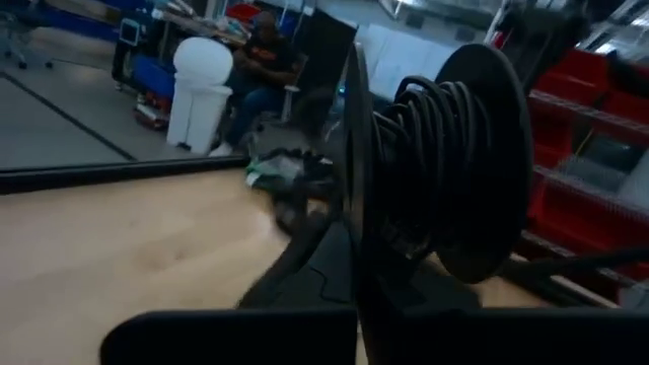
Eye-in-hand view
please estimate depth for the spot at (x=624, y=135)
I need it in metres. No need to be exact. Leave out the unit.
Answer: 1.4
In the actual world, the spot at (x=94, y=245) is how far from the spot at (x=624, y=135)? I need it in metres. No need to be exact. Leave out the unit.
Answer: 1.9
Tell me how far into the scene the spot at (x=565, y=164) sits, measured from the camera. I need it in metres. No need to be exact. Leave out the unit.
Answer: 1.6
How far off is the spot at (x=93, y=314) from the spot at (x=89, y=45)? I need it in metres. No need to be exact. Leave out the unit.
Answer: 4.8
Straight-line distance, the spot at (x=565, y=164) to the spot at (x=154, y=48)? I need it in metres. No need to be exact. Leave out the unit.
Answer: 3.7
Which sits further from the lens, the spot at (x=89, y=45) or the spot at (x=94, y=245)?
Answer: spot at (x=89, y=45)
